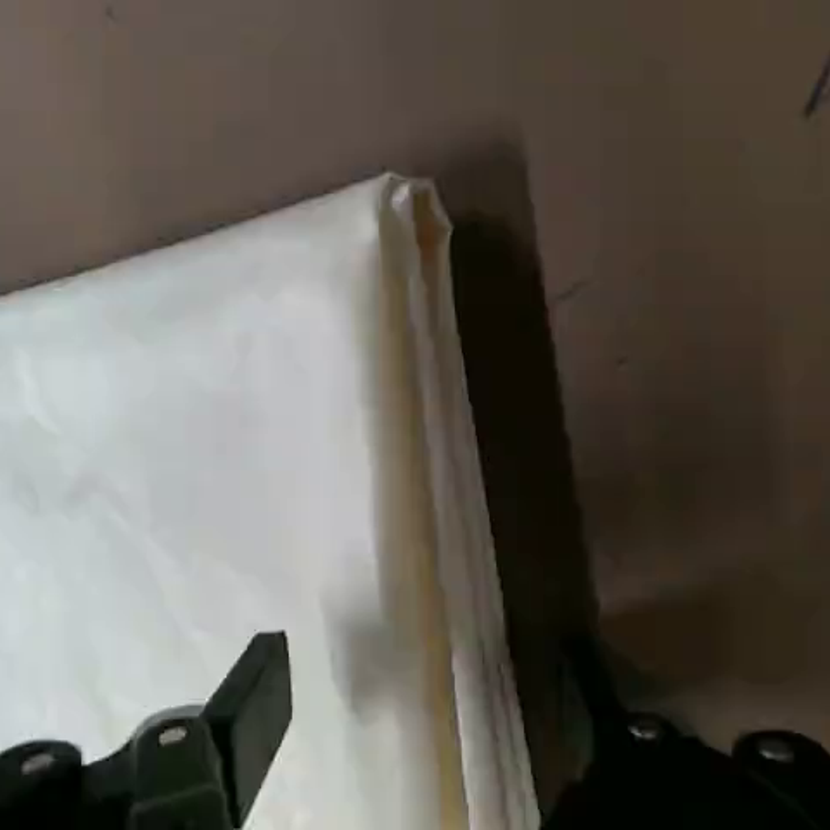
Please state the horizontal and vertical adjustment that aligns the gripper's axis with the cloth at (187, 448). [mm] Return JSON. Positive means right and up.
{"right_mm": -60, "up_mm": 46}

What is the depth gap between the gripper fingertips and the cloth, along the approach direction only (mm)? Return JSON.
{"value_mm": 15}

